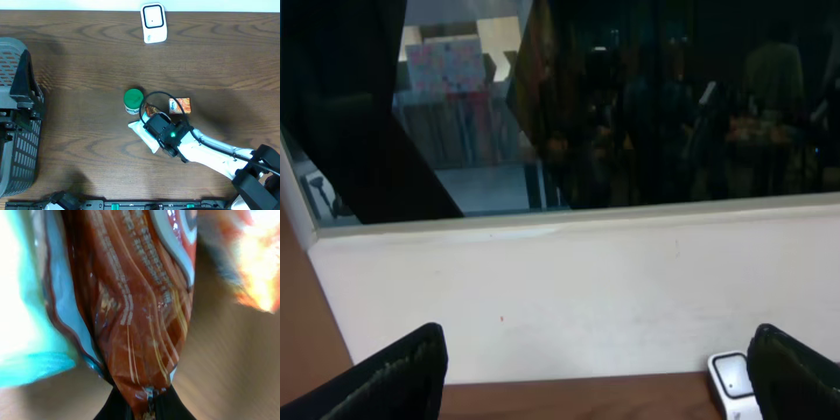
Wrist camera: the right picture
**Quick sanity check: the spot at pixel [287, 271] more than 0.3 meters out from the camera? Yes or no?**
Yes

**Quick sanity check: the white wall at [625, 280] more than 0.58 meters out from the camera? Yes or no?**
Yes

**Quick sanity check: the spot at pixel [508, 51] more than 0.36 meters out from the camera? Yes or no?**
Yes

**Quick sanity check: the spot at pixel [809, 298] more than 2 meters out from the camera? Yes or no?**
No

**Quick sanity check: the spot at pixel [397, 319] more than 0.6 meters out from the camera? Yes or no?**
Yes

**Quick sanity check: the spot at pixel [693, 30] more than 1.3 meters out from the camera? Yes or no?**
No

